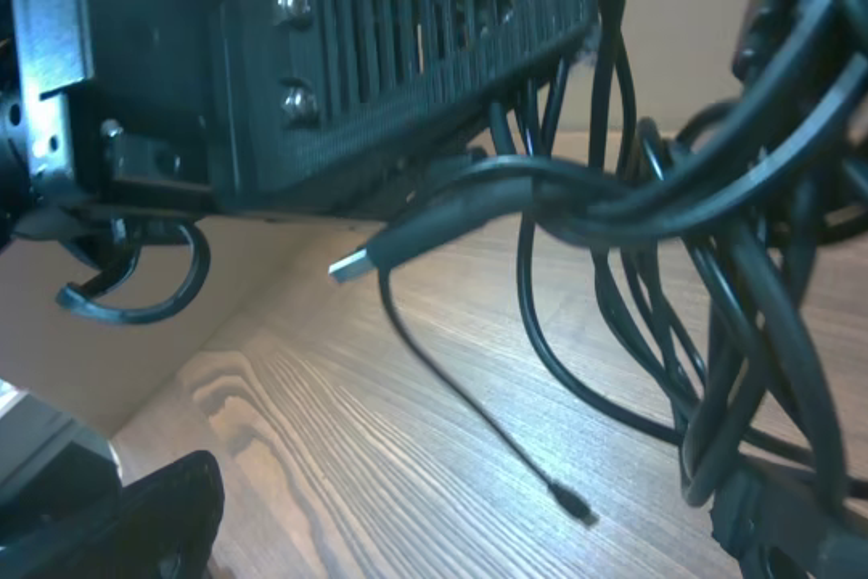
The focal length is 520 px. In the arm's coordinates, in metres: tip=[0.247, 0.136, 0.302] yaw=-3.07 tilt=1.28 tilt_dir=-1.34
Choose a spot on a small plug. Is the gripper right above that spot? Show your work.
Small plug: at (574, 505)
Spot straight below the gripper: below the image
Gap right in the image ≈ -0.074 m
Gap up in the image ≈ 0.137 m
Image right, in the arm's axes = (cos(yaw), sin(yaw)) = (cos(-3.07), sin(-3.07)) = (-0.997, -0.072)
Image up, in the arm's axes = (-sin(yaw), cos(yaw)) = (0.072, -0.997)
Move = gap right * image right + gap up * image up = -0.074 * (-0.997, -0.072) + 0.137 * (0.072, -0.997) = (0.084, -0.131) m
Goal = tip + move = (0.247, 0.136) + (0.084, -0.131) = (0.331, 0.005) m
Distance to move = sqrt(0.084^2 + (-0.131)^2) = 0.156 m
Lined up (within 0.02 m)? 0.156 >= 0.02, so no
